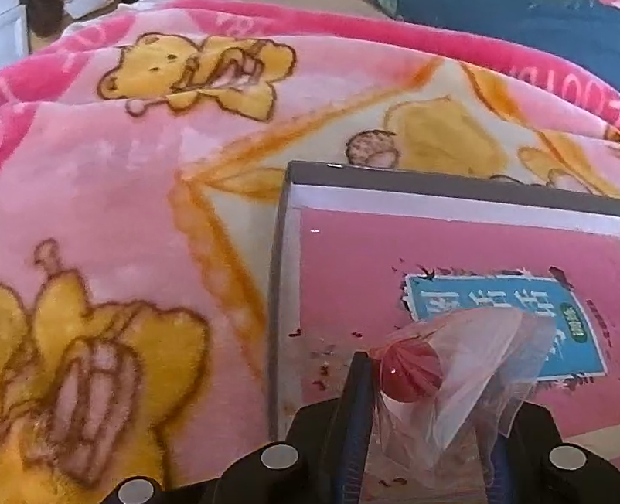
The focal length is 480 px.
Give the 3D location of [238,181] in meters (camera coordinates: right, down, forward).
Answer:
(-0.056, -0.054, 0.363)

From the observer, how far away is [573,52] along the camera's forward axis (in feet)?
1.691

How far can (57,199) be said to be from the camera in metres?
0.325

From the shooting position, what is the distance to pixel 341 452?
3.11 inches

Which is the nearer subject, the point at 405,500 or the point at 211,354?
the point at 405,500

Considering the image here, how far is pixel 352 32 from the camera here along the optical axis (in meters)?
0.585

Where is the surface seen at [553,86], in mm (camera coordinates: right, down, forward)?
(293, -210, 510)

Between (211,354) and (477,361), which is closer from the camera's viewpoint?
(477,361)

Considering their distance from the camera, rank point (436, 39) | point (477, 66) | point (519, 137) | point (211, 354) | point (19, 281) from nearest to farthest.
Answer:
point (211, 354), point (19, 281), point (519, 137), point (477, 66), point (436, 39)

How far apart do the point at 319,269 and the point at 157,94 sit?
270mm

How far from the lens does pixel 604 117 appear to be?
49.1 cm

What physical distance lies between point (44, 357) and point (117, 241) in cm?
9.5

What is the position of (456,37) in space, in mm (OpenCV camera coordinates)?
(182, -287, 565)

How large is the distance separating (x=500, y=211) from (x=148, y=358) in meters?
0.275

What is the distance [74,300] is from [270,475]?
9.51 inches

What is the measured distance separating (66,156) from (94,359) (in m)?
0.200

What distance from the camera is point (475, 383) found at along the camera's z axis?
8.7 cm

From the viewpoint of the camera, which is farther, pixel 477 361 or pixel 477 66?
pixel 477 66

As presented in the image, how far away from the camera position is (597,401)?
0.773ft

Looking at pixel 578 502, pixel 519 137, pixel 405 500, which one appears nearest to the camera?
pixel 578 502

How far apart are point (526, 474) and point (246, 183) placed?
0.319m

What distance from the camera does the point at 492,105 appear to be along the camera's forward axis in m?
0.514

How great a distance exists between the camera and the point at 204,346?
0.257 meters
